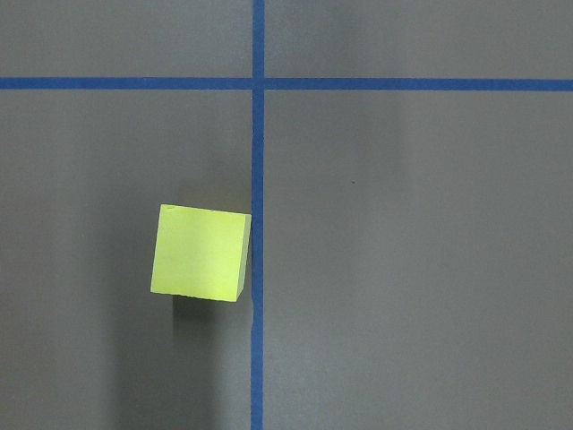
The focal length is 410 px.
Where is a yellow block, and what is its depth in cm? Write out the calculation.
Position in the image: (199, 252)
Opposite edges: (196, 297), (206, 210)
Apparent size = √((206 - 196)² + (297 - 210)²) = 88 px
True size ≈ 6.1 cm
Distance = focal length · true size / apparent size = 410 · 6.1 / 88 = 28.4 cm
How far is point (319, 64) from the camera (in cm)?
35.1
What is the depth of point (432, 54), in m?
0.353
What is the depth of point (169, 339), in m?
0.349
